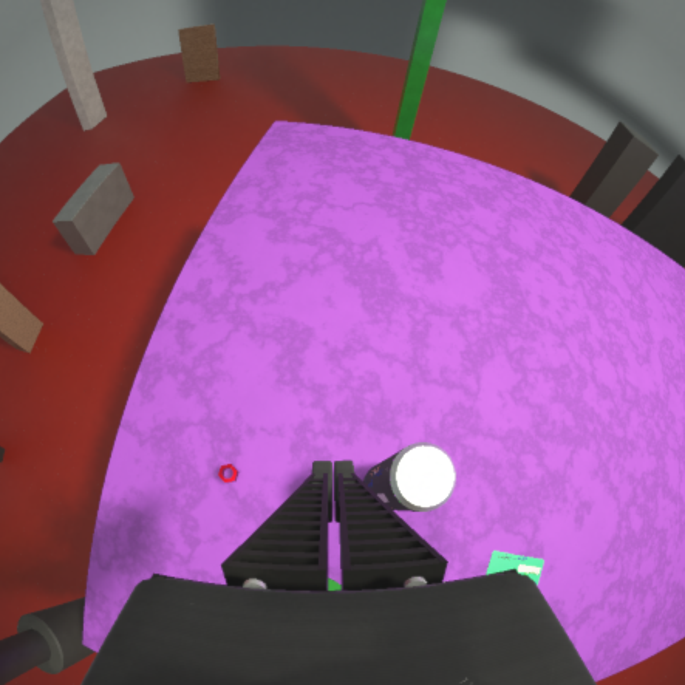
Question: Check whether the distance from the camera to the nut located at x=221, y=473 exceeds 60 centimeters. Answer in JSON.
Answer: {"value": false}

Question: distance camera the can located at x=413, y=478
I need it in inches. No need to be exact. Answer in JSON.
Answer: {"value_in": 9}

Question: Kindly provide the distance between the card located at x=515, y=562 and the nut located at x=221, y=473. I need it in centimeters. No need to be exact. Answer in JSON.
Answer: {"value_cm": 37}

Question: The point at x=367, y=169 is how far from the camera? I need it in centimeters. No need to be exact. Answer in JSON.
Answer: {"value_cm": 60}

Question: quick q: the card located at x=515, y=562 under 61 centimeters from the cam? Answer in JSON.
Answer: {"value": true}

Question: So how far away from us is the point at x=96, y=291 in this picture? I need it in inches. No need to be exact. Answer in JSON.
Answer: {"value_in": 45}

